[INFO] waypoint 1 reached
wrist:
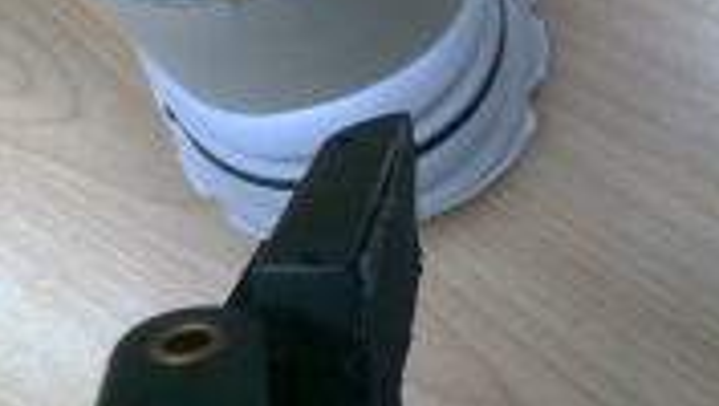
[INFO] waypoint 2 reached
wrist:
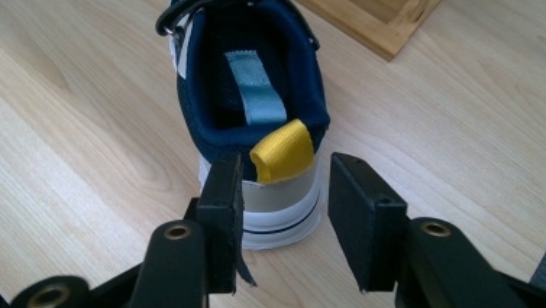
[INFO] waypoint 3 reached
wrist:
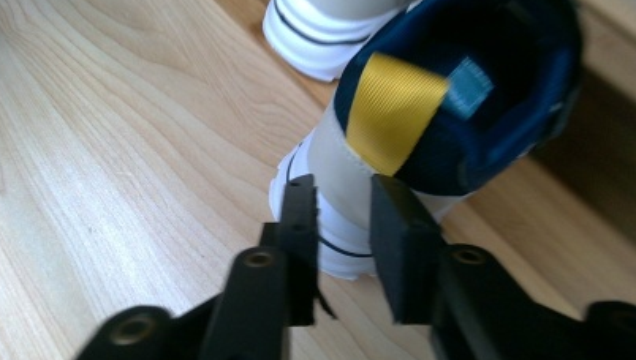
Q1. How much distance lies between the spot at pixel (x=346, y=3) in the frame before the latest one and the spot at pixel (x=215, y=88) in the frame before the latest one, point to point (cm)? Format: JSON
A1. {"answer_cm": 16.7}

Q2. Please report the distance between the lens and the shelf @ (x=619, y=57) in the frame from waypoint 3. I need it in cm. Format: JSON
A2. {"answer_cm": 24.8}

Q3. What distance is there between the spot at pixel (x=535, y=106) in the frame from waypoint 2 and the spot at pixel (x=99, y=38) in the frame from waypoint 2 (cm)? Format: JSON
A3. {"answer_cm": 35.4}

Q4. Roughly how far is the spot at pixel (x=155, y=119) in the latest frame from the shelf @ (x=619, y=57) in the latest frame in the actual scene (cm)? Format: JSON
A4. {"answer_cm": 32.7}

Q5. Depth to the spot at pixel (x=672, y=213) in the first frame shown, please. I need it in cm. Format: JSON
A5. {"answer_cm": 18.0}

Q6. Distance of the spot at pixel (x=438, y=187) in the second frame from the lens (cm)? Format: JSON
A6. {"answer_cm": 22.9}

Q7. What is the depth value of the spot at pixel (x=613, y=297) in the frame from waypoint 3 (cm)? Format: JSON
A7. {"answer_cm": 19.2}

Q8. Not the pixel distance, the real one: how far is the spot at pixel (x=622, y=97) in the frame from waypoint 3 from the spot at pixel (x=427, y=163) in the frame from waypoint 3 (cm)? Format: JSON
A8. {"answer_cm": 23.6}

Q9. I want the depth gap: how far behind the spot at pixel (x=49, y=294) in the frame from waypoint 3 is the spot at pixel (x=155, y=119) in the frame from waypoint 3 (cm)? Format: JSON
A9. {"answer_cm": 3.7}

